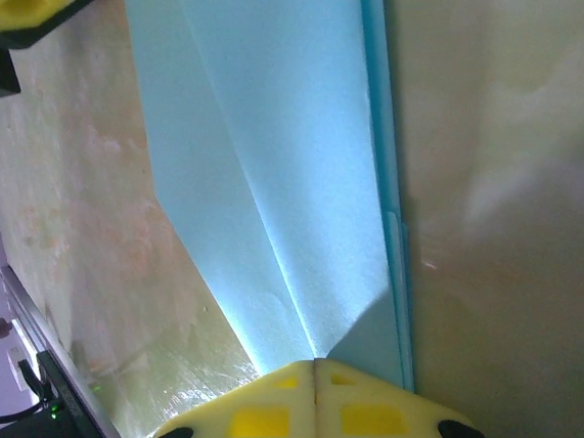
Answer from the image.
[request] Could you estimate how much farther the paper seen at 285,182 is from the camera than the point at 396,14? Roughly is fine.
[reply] 1 inch
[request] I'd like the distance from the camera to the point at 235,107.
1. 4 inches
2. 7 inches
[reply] 1
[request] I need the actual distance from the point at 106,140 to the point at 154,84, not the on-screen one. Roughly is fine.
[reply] 2 inches
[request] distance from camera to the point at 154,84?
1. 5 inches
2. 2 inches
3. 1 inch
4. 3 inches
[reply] 1
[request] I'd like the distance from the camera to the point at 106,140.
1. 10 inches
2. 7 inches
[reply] 2
